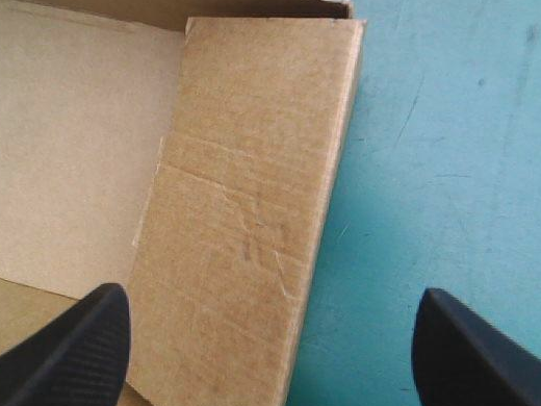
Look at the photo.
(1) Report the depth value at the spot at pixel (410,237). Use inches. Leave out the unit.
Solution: 11.7
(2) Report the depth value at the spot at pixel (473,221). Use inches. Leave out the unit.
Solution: 11.5
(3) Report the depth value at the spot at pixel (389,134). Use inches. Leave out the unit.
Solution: 11.7
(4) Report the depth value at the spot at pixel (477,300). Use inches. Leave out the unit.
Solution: 11.5
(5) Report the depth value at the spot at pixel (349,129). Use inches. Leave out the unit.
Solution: 11.9
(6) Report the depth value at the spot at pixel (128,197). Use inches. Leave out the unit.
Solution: 12.6
